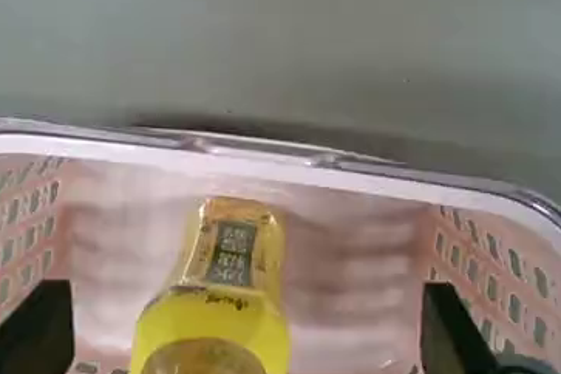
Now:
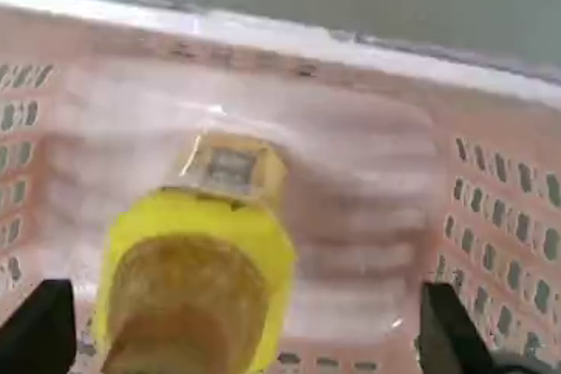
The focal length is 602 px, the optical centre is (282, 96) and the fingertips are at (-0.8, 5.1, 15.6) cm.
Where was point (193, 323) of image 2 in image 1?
out of view
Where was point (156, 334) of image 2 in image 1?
out of view
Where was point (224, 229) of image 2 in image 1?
[231, 331]
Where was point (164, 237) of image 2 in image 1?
[181, 342]
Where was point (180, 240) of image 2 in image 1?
[194, 344]
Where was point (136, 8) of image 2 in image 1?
[144, 149]
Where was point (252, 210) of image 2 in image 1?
[254, 308]
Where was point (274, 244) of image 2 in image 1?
[274, 338]
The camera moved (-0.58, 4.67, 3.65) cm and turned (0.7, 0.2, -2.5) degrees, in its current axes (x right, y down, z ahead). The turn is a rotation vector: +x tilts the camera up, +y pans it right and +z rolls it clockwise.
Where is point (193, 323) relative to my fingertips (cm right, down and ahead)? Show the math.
Same point in image 1: out of view, so can't triangulate
Depth ≈ 14.6 cm
Right of the camera = (x - centre x) · depth / focal length = (193 - 282) · 14.6 / 602 = -2.2 cm
Down from the camera = (y - centre y) · depth / focal length = (323 - 96) · 14.6 / 602 = 5.5 cm
Offset = (right, down, depth) - fingertips = (-2.2, 5.5, 14.6) - (-0.8, 5.1, 15.6) = (-1.4, 0.4, -1.0) cm
Between the fingers? yes
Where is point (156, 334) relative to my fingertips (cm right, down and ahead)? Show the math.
Same point in image 1: out of view, so can't triangulate
Depth ≈ 14.2 cm
Right of the camera = (x - centre x) · depth / focal length = (156 - 282) · 14.2 / 602 = -3.0 cm
Down from the camera = (y - centre y) · depth / focal length = (334 - 96) · 14.2 / 602 = 5.6 cm
Offset = (right, down, depth) - fingertips = (-3.0, 5.6, 14.2) - (-0.8, 5.1, 15.6) = (-2.2, 0.5, -1.4) cm
Between the fingers? maybe
